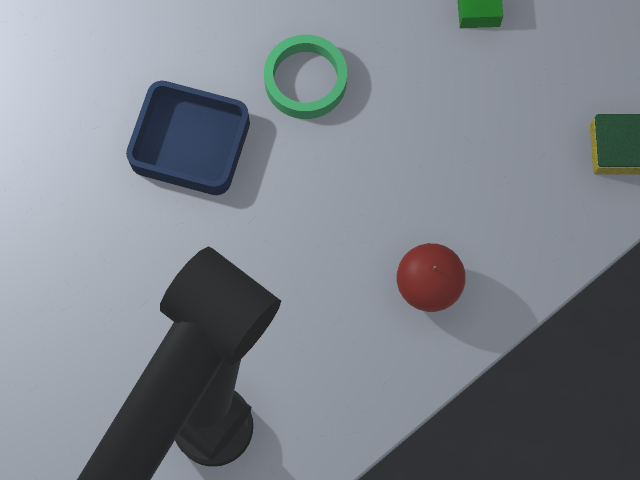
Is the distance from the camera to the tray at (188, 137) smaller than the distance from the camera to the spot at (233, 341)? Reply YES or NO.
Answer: NO
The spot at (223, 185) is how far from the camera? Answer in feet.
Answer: approx. 4.3 feet
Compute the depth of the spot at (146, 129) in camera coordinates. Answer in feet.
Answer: approx. 4.5 feet
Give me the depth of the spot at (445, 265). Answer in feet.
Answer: approx. 4.1 feet
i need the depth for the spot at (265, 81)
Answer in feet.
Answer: approx. 4.4 feet
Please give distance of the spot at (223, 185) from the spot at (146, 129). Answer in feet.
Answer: approx. 0.4 feet
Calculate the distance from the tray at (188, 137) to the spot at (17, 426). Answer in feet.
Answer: approx. 1.2 feet
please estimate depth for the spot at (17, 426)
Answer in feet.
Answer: approx. 4.1 feet
